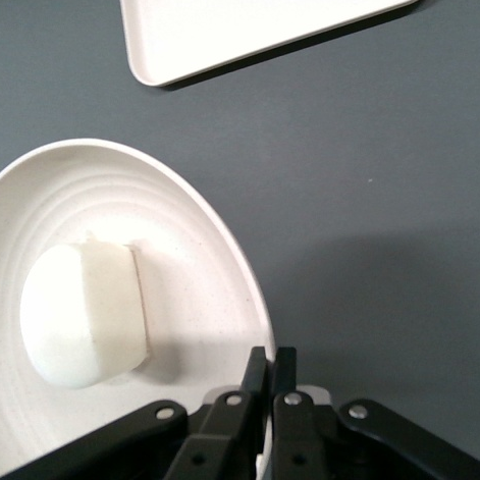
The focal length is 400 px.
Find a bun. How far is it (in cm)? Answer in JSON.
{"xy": [84, 315], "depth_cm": 16.1}
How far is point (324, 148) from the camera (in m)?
0.335
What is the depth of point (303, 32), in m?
0.332
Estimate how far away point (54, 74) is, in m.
0.438
